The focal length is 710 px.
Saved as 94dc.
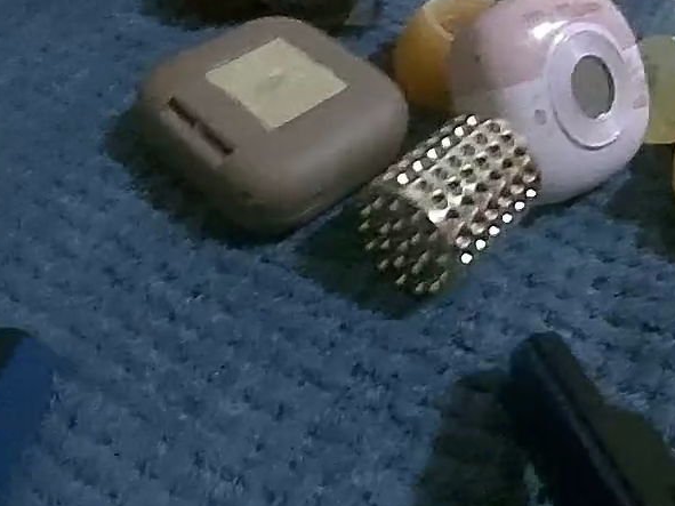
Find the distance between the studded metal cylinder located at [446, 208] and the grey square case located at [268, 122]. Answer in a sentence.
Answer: That's roughly 1.6 inches.
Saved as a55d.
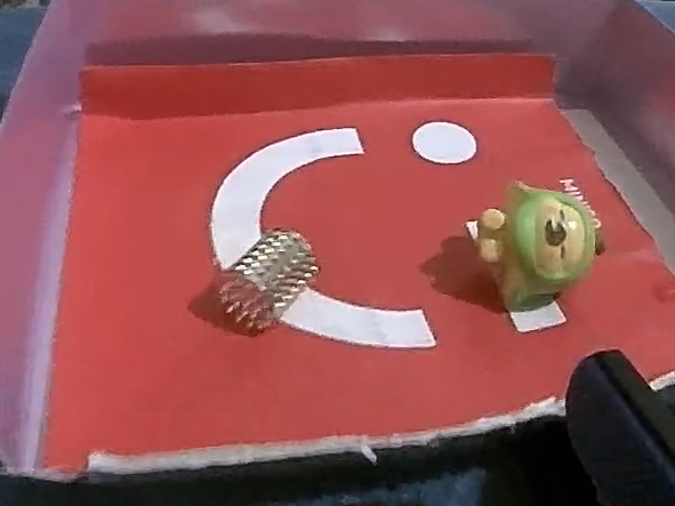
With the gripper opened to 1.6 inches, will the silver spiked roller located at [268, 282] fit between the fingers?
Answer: yes
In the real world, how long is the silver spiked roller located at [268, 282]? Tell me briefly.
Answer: 1.6 inches.
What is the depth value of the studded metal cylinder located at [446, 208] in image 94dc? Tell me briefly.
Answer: Looks like 4.8 inches.
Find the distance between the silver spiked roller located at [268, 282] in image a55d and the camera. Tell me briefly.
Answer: Roughly 9.5 inches from the viewpoint.
